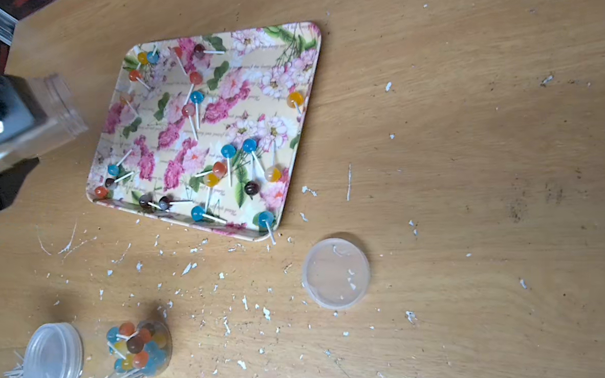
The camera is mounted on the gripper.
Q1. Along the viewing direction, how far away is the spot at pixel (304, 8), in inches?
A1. The depth is 15.3 inches.

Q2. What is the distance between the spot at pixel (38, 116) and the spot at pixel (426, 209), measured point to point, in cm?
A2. I get 28.0 centimetres.

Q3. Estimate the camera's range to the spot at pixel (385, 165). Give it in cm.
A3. Its depth is about 30.8 centimetres.

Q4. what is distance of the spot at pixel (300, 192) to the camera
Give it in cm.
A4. It's about 33.0 centimetres away.

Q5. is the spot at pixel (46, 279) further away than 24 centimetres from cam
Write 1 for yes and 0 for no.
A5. 1

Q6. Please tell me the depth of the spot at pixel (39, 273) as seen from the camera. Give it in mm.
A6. Close to 439 millimetres.

